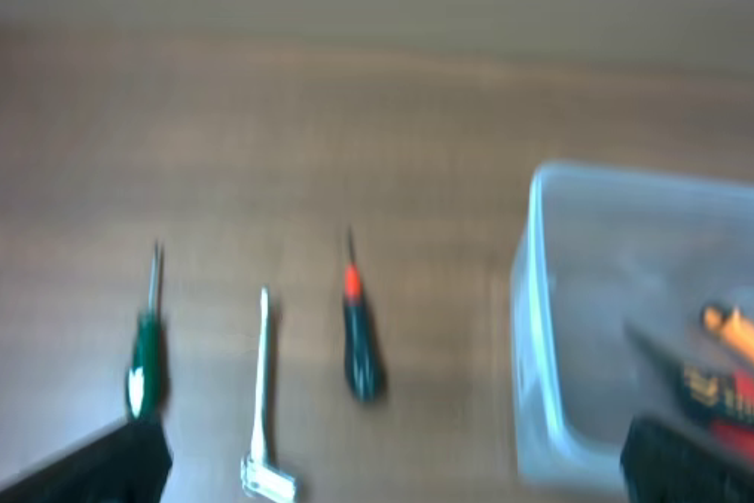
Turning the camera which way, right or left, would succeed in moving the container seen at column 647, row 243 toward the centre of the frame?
Right
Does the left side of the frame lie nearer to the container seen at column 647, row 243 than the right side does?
No
